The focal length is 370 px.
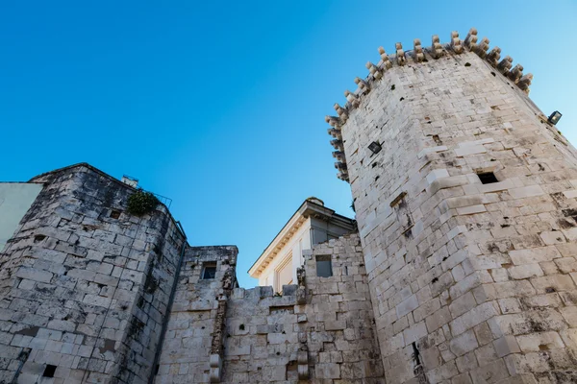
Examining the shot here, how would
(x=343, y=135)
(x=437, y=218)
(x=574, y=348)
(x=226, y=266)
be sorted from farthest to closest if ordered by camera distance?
(x=343, y=135) > (x=226, y=266) > (x=437, y=218) > (x=574, y=348)

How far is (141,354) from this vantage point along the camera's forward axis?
8359mm

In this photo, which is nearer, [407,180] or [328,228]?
[407,180]

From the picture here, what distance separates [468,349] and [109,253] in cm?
794

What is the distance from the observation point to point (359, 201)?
9984 mm

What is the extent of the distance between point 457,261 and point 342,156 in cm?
788

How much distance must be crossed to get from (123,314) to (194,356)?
1.93 m

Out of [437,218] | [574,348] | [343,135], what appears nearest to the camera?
[574,348]

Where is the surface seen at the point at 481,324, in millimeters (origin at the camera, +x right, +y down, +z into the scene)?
(2907, 1994, 5535)

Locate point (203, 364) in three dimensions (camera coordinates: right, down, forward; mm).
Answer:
(-1981, 4019, 8547)

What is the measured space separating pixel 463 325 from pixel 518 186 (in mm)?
3030

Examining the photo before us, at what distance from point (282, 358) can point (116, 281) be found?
4271 mm

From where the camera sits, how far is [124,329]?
26.7 ft

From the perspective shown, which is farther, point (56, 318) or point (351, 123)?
point (351, 123)

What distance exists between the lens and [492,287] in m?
5.72

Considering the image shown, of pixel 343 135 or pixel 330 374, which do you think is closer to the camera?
pixel 330 374

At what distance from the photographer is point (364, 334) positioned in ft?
27.5

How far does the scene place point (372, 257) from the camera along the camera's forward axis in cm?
849

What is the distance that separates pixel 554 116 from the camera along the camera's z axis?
409 inches

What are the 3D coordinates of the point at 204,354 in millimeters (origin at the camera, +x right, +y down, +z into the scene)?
(-1995, 3864, 8703)

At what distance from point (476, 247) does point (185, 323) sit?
7073 millimetres

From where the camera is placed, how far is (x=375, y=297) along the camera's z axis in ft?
26.0

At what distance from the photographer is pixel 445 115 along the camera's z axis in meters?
9.11
